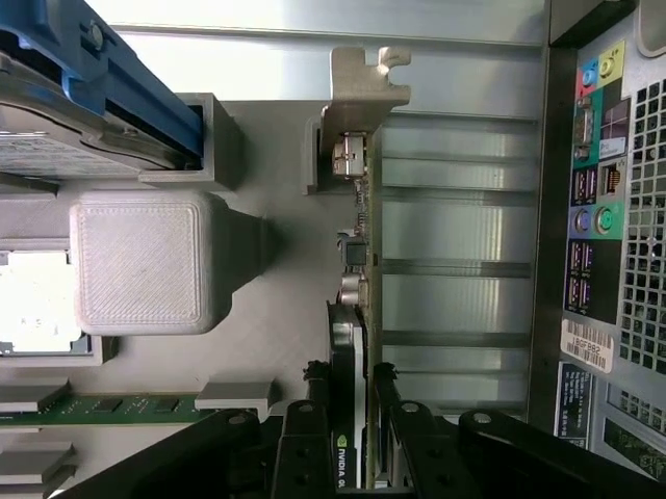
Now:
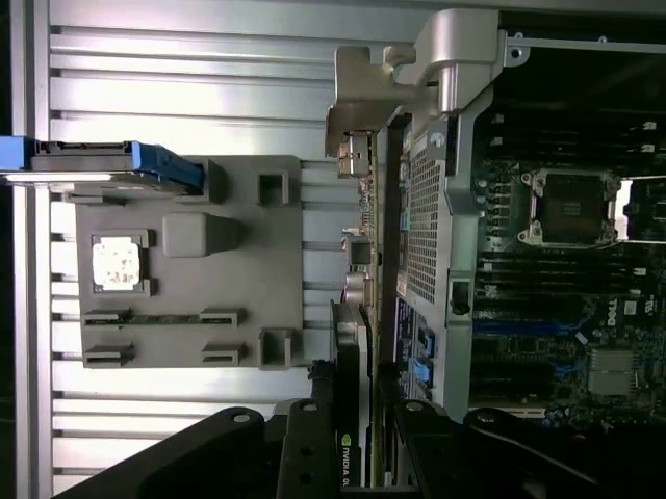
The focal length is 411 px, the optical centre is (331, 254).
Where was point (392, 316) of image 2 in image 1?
[552, 394]
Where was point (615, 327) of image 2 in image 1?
out of view
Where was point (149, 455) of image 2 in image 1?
on the gripper
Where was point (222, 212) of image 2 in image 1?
[236, 204]
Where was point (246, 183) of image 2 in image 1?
[283, 152]
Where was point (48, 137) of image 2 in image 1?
out of view
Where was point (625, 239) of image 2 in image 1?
out of view
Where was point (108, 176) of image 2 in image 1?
out of view
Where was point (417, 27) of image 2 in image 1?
out of view
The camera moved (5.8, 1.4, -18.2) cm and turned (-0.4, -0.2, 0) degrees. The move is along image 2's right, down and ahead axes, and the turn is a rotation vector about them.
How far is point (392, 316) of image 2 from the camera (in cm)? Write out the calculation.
Match in image 1: (552, 394)
Lens distortion: small
Corrected for the turn = (552, 394) rotated by (0.4, 0.2, 0) degrees = (553, 391)
Shift in x = 553 - 392 = 161 px
Pixels from centre = 553 - 331 = 222 px
Depth = (focal length · move right - pixels from centre · move ahead) / shift = (411 · 5.8 - 222 · (-18.2)) / 161 = (2383.8 - (-4040.4)) / 161 = 6424.2 / 161 = 39.9 cm
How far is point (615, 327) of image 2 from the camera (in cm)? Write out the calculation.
Match in image 1: out of view, so can't triangulate
Depth ≈ 40.1 cm
